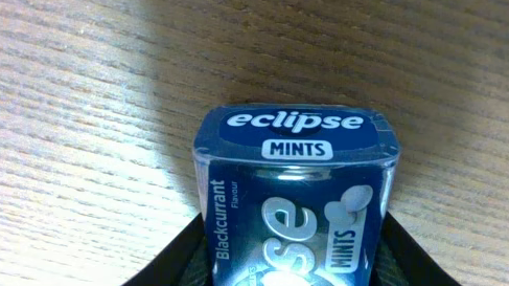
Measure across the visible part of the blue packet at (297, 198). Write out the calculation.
Real size ≈ 3.8 cm
Edges: (200, 198), (388, 198)
Apparent size = 388 − 200 = 188 px
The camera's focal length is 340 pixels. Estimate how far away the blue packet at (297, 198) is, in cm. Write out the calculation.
Distance from the camera = focal length × real size / apparent size = 340 × 3.8 / 188 = 6.9 cm
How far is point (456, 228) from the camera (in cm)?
9.7
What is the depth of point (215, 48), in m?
0.076
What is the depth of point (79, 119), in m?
0.084
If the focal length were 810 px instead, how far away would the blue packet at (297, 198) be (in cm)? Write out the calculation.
Distance from the camera = focal length × real size / apparent size = 810 × 3.8 / 188 = 16.4 cm
